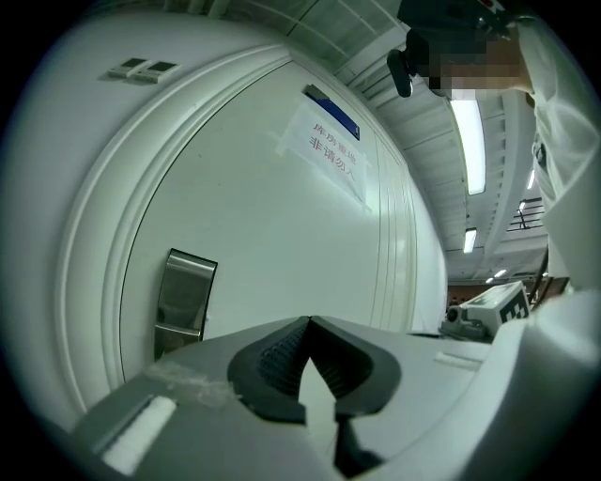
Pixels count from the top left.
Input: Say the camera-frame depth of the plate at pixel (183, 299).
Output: 0.151m
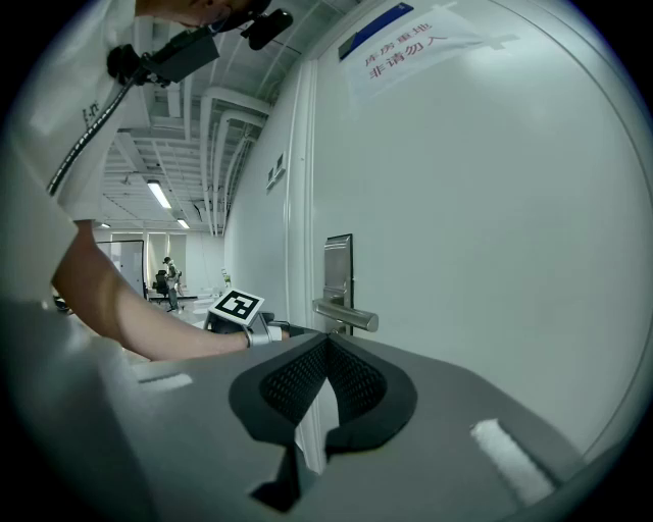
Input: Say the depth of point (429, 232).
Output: 0.167m
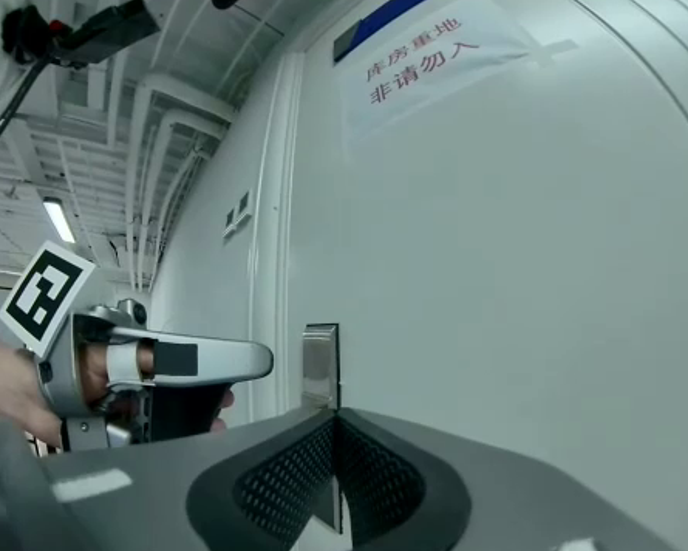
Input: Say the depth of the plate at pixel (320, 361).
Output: 0.318m
